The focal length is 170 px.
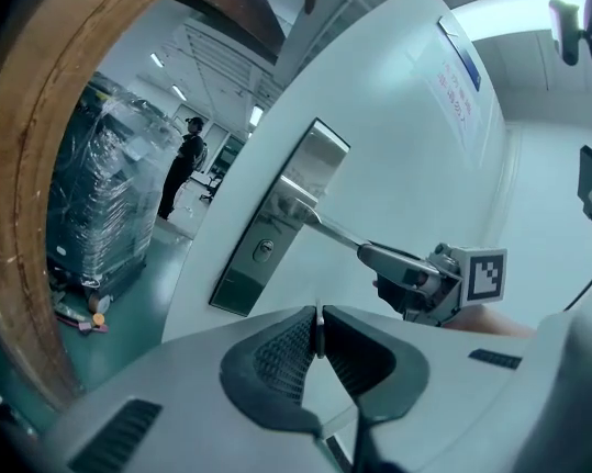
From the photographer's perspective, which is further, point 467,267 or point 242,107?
point 242,107

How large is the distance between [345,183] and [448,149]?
33.8cm

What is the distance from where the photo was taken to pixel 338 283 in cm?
31.8

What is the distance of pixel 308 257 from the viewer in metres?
0.283

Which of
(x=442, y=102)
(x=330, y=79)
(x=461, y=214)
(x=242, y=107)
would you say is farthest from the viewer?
(x=242, y=107)

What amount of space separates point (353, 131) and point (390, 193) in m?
0.140

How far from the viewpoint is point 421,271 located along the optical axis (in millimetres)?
165

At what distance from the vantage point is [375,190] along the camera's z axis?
27.5 centimetres

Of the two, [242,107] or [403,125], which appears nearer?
[403,125]

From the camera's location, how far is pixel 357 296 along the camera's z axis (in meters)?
0.344

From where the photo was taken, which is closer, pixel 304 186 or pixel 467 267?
pixel 467 267

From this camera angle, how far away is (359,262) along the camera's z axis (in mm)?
316

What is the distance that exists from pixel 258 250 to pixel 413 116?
1.318 feet

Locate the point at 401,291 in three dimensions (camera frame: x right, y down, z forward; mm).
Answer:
(147, 81, 202)

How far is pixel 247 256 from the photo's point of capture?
0.818ft

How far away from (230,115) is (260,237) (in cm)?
395.4

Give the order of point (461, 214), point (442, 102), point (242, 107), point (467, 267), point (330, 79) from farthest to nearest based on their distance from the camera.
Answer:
point (242, 107) > point (461, 214) > point (442, 102) > point (330, 79) > point (467, 267)

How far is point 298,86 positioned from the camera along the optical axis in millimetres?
193

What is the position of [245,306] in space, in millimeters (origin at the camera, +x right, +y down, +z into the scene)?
(-90, 122, 278)

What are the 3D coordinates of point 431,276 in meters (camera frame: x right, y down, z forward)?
(0.160, 0.050, 0.158)

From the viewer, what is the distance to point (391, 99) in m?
0.224

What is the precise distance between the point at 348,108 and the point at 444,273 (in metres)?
0.284

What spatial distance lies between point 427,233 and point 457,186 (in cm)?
18.6
